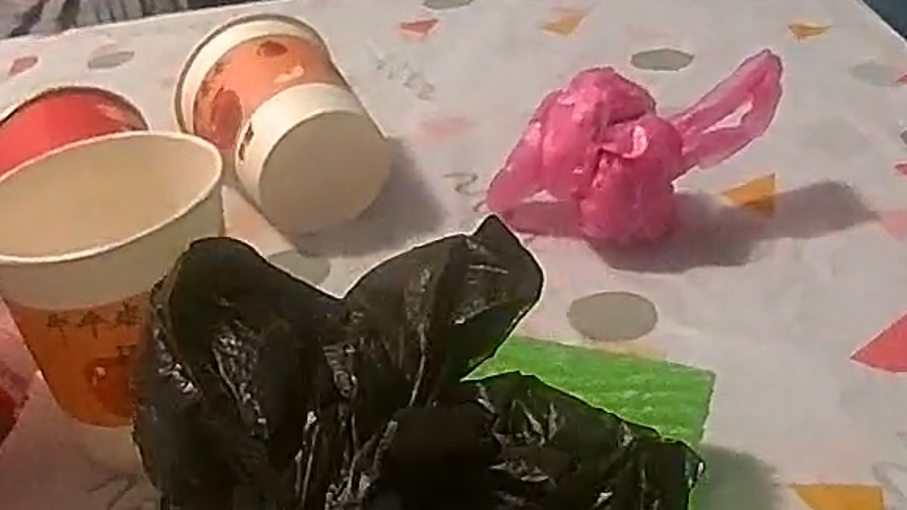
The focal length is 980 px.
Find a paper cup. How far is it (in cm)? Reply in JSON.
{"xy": [261, 90], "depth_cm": 36.7}
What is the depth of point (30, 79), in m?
0.61
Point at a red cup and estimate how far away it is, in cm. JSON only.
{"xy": [69, 104], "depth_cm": 37.3}
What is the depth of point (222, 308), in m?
0.15
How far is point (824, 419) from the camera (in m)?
0.25
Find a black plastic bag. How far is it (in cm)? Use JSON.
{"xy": [540, 501], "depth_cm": 14.3}
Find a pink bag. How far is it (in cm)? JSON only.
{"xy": [593, 168], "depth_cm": 32.0}
